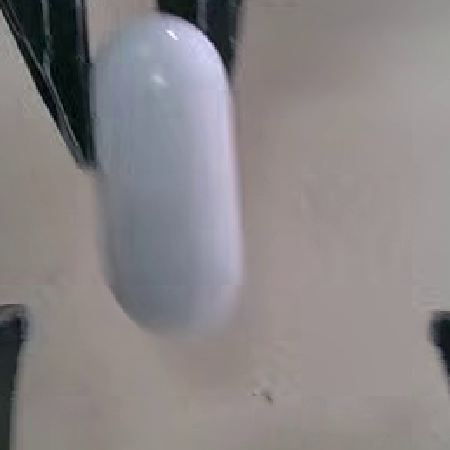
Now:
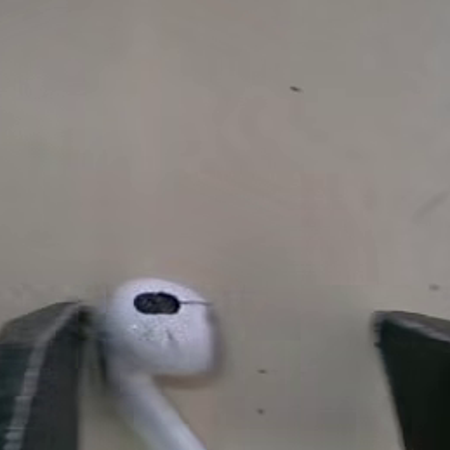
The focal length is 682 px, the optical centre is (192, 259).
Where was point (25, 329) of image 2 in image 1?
on the gripper
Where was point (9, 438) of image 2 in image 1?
on the gripper
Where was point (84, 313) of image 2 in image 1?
on the gripper
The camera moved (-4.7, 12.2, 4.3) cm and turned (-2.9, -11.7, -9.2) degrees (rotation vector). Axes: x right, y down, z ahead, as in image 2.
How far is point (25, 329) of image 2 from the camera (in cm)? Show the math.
Match in image 1: it moves with the camera, so can't triangulate
Estimated depth ≈ 9.4 cm
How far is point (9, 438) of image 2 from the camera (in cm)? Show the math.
Match in image 1: it moves with the camera, so can't triangulate
Estimated depth ≈ 6.7 cm
